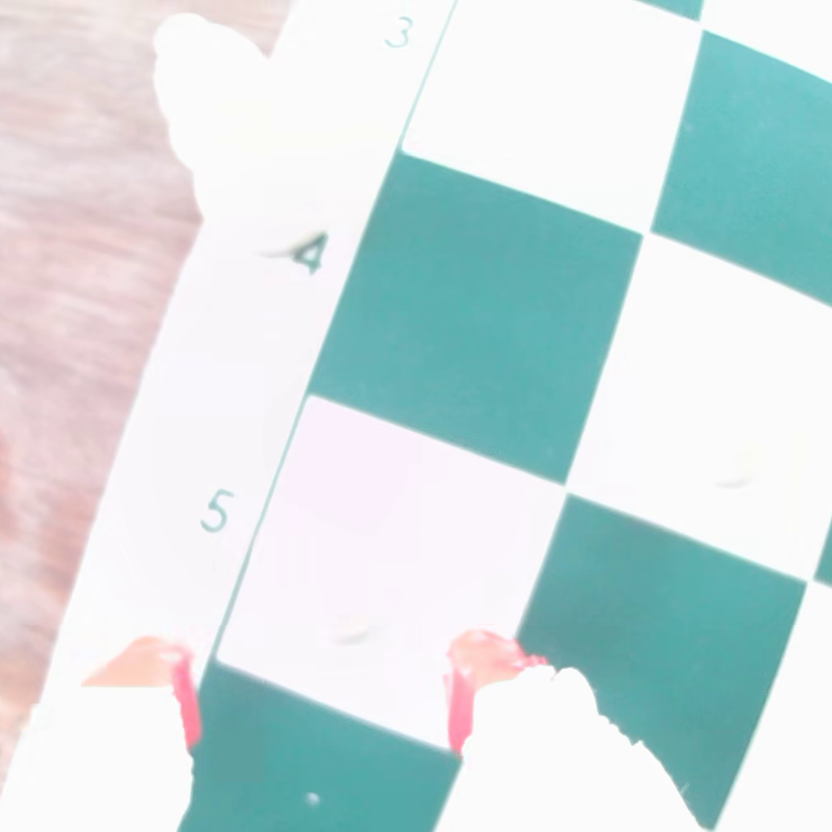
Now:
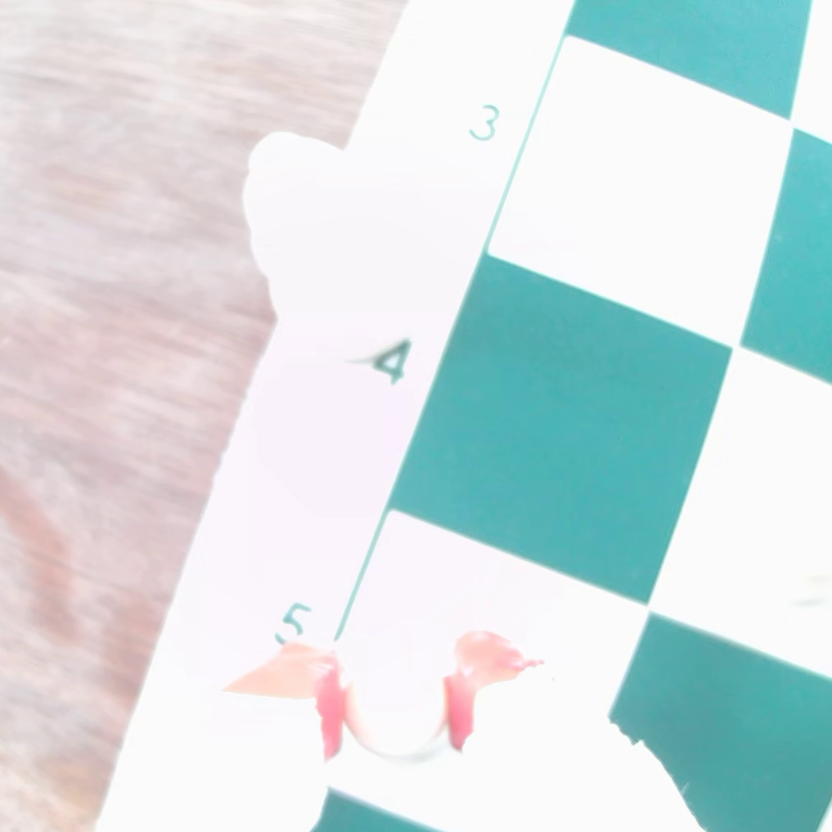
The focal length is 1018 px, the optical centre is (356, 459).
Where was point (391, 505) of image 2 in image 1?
[310, 391]
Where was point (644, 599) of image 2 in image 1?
[561, 479]
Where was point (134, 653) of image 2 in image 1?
[69, 544]
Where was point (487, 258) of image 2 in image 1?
[400, 155]
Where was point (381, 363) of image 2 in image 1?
[300, 256]
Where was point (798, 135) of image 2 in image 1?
[708, 36]
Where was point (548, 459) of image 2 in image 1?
[462, 343]
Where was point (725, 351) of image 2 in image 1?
[636, 237]
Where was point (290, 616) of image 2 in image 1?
[215, 502]
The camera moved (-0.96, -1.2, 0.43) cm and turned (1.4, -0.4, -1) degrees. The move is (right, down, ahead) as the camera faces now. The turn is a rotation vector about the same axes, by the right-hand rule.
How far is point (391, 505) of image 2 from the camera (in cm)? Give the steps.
In image 1: (310, 391)
Lens distortion: small
Without the rotation = (310, 391) rotated by (-1.4, 0.4, 1) degrees = (318, 415)
Parallax in y = 415 - 505 = -90 px
Pixels from centre = 415 - 459 = -44 px
Depth = (focal length · move down - pixels from centre · move ahead) / parallax = (1018 · (-1.2) - (-44) · 0.43) / (-90) = (-1221.6 - (-18.92)) / (-90) = -1202.68 / (-90) = 13.4 cm
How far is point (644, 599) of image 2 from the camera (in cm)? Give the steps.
In image 1: (561, 479)
Lens distortion: too large to triangulate
Estimated depth ≈ 12.6 cm
